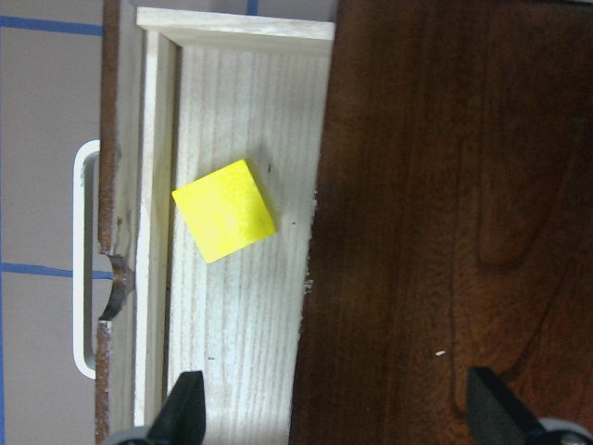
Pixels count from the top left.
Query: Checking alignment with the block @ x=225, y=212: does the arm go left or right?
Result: That's left.
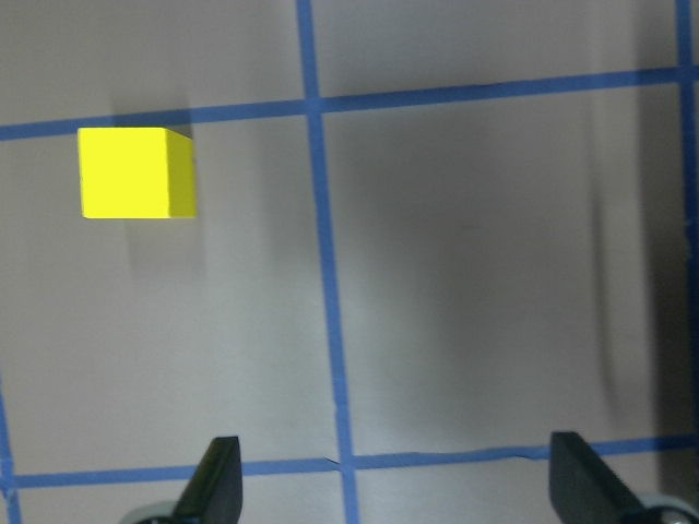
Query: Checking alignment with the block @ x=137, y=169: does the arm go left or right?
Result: That's left.
